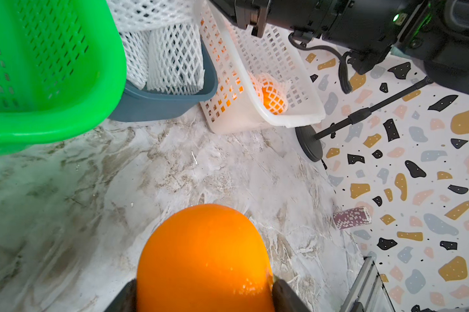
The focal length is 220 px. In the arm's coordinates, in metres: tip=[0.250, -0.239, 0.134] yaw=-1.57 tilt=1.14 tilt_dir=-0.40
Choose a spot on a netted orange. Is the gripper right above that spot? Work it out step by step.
Netted orange: at (272, 96)
Spot straight below the gripper: (204, 291)
Offset right in the image ≈ 0.183 m
Offset up in the image ≈ 0.272 m
Image right, in the arm's axes = (cos(yaw), sin(yaw)) = (cos(-1.57), sin(-1.57)) = (0.001, -1.000)
Image up, in the arm's axes = (-sin(yaw), cos(yaw)) = (1.000, 0.001)
Move = offset right · image right + offset up · image up = 0.183 · (0.001, -1.000) + 0.272 · (1.000, 0.001) = (0.272, -0.183) m
New position = tip + move = (0.250, -0.239) + (0.272, -0.183) = (0.522, -0.422) m
Length of the move = √(0.272² + (-0.183)²) = 0.328 m
Lined up (within 0.02 m)? 0.328 ≥ 0.02, so no
